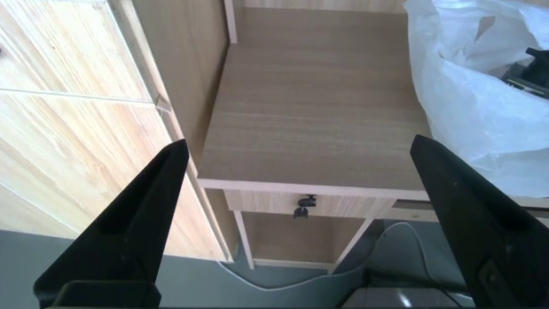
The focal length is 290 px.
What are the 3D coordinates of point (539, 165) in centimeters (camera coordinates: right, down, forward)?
(34.9, 1.4, 38.7)

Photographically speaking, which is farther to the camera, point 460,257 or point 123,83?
point 123,83

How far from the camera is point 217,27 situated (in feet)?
1.831

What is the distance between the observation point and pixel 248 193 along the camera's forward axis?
49.7 cm

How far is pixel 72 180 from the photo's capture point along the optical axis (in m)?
0.587

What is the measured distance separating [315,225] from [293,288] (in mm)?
230

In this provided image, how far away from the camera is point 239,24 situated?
63.2 centimetres

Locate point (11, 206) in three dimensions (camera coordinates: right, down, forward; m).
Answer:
(-0.755, 0.149, 0.827)

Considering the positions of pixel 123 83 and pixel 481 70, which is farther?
pixel 481 70

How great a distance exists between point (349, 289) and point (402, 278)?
0.645 feet

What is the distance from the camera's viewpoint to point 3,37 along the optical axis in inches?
12.20

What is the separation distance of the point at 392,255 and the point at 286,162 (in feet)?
2.725

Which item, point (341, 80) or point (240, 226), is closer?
point (341, 80)

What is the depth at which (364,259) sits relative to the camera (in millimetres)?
1067

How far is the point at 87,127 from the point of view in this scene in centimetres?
42.5

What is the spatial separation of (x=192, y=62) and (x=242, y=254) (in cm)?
80.1

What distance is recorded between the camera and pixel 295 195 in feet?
1.573
